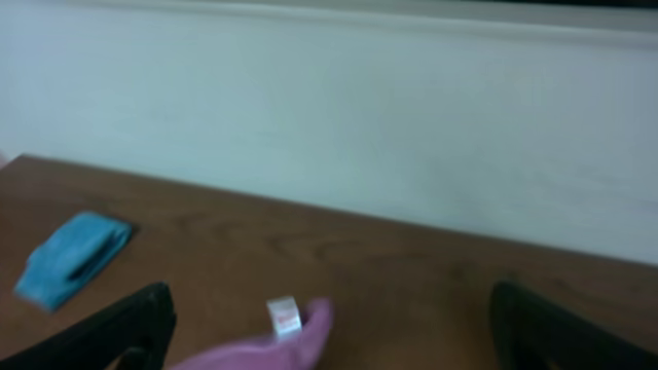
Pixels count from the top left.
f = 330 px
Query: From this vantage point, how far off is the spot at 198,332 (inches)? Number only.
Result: 20.1
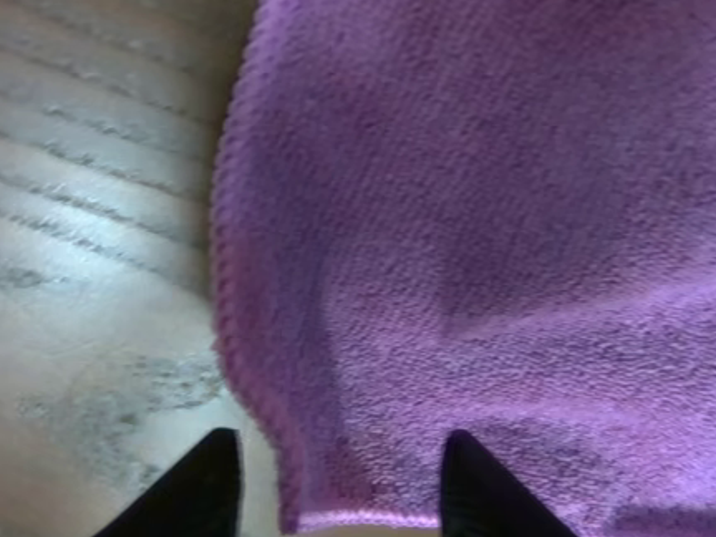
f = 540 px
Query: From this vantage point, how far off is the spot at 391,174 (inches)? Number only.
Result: 3.9
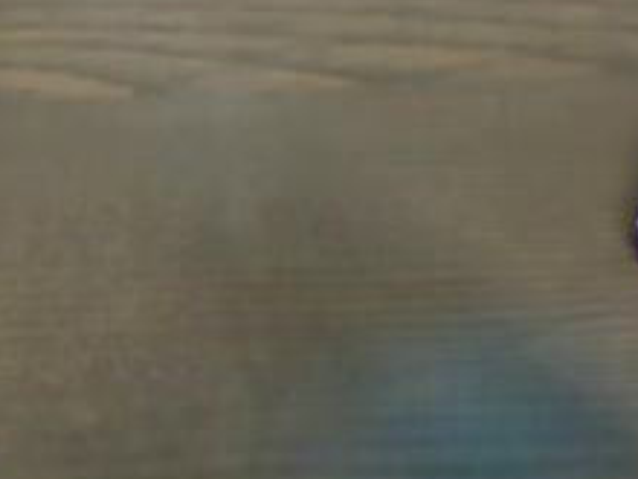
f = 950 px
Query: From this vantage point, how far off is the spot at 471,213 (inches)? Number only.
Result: 11.1
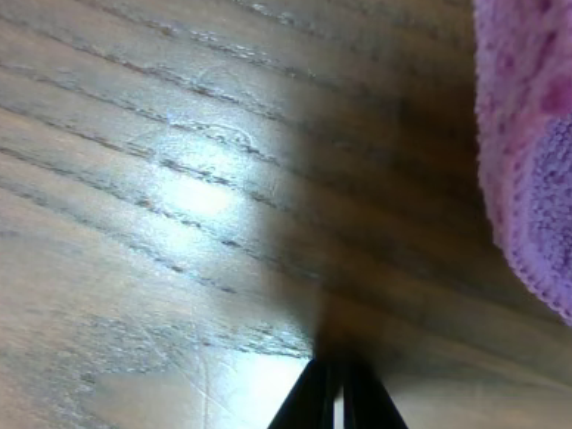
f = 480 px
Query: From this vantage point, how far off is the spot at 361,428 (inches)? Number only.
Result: 2.6
